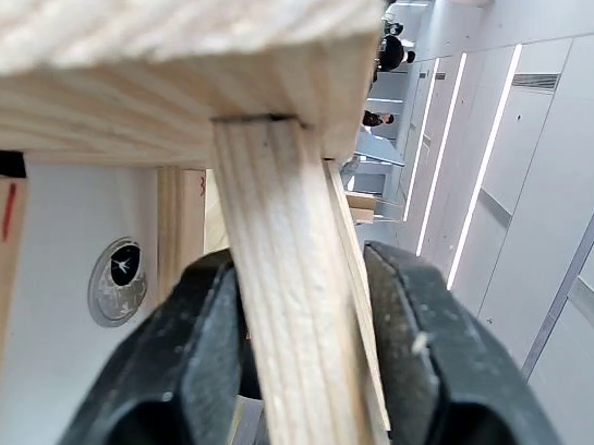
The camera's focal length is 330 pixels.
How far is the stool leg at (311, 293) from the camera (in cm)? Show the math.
Physical size ≈ 2.4 cm
Opposite edges: (243, 308), (349, 286)
Size in the image = √((349 - 243)² + (308 - 286)²) = 108 px
Depth = focal length × physical size / size in the image = 330 × 2.4 / 108 = 7.3 cm
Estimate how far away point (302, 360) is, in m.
0.07
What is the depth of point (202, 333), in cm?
6.3
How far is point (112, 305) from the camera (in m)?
0.20
